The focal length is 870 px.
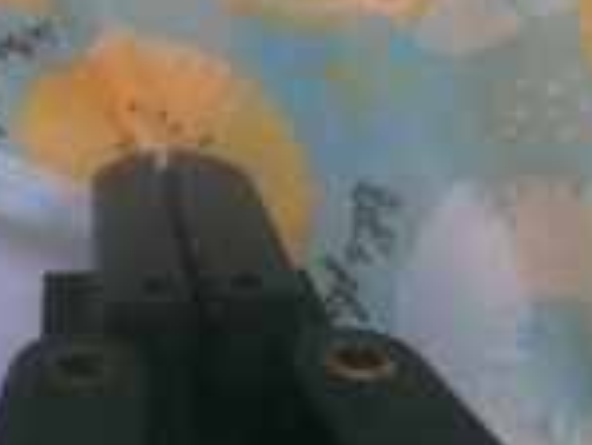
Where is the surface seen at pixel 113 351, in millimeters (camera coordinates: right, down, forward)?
(-16, 11, 73)

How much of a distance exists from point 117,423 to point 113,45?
0.336 feet

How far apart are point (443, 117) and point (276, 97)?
31mm

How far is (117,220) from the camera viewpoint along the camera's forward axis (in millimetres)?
92

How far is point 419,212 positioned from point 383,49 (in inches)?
1.43

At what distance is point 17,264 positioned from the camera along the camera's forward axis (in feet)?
0.405

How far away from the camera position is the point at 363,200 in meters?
0.152

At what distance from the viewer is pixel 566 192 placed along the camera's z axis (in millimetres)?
158

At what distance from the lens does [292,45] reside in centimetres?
16.7

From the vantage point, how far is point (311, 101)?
163 mm

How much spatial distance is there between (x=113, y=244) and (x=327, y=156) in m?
0.073

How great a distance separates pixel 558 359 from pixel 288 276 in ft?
0.228

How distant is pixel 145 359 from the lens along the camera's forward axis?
8.0 centimetres

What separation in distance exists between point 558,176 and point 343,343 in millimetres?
92

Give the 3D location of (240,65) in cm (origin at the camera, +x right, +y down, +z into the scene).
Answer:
(-1.1, -2.9, 16.2)

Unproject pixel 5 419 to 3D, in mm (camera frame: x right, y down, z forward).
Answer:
(-22, 15, 63)

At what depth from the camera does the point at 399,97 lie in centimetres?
16.8

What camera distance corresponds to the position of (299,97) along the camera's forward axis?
163mm
